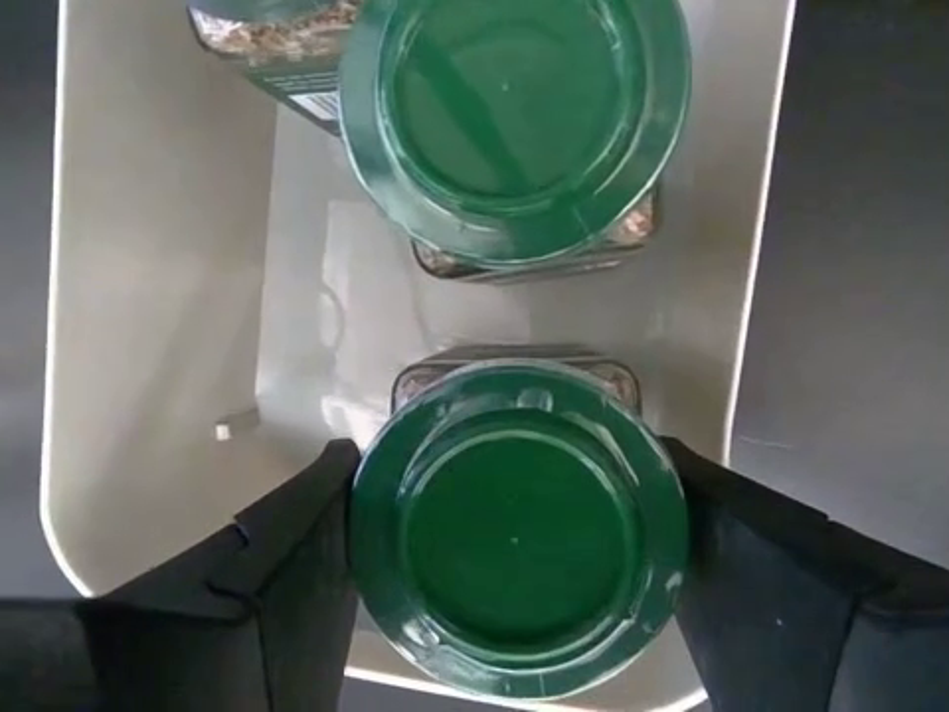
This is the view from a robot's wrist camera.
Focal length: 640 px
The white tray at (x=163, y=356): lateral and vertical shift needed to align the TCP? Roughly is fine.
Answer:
0.08 m left and 0.00 m up.
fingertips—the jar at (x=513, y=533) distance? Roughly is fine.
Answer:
0.03 m.
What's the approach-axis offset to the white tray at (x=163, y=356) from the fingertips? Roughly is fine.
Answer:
0.05 m.
